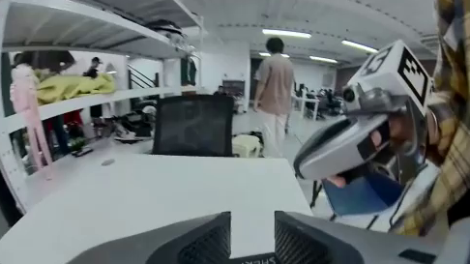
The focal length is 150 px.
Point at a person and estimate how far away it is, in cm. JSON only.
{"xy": [277, 83], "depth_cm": 157.3}
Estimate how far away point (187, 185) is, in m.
0.396
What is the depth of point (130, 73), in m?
2.927
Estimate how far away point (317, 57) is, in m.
4.817
